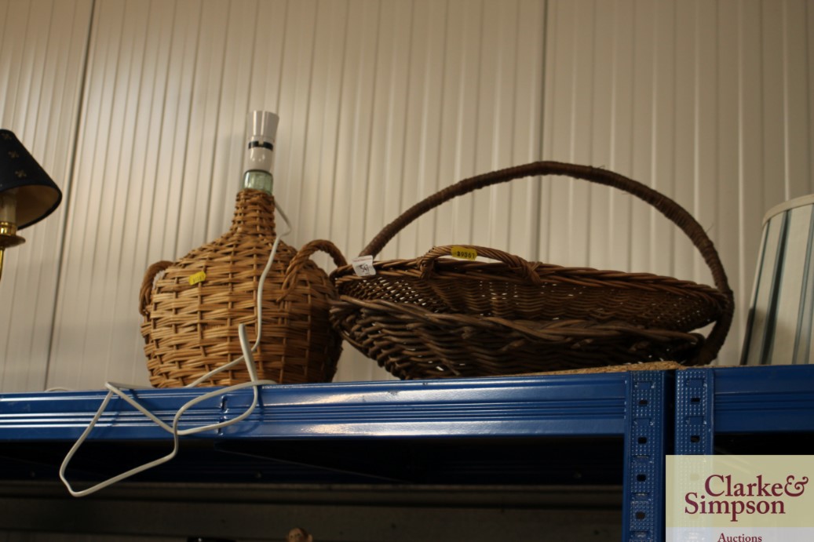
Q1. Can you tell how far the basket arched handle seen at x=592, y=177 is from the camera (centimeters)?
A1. The basket arched handle seen at x=592, y=177 has a depth from the camera of 206.8 centimeters.

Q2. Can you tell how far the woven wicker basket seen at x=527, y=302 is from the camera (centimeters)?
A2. The woven wicker basket seen at x=527, y=302 has a depth from the camera of 179.4 centimeters.

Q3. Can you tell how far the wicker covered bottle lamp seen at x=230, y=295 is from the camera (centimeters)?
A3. The wicker covered bottle lamp seen at x=230, y=295 has a depth from the camera of 208.9 centimeters.

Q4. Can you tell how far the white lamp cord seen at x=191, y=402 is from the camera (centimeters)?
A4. The white lamp cord seen at x=191, y=402 has a depth from the camera of 179.4 centimeters.

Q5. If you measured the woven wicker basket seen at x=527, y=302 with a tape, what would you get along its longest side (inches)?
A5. The longest visible dimension of the woven wicker basket seen at x=527, y=302 is 18.9 inches.

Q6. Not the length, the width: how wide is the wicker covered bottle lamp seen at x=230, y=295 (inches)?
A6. The real-world width of the wicker covered bottle lamp seen at x=230, y=295 is close to 11.1 inches.

